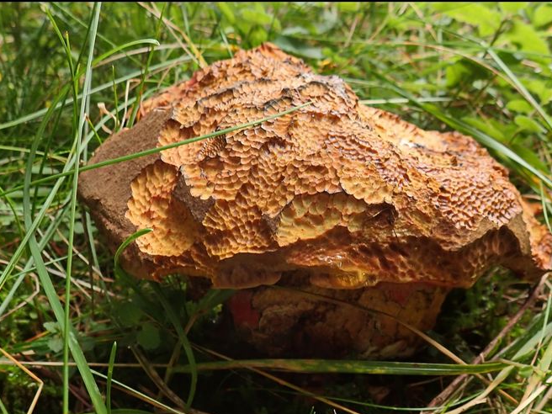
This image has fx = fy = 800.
longest extent of the mushroom = 14.0 centimetres
depth reading for the mushroom = 22.9 centimetres
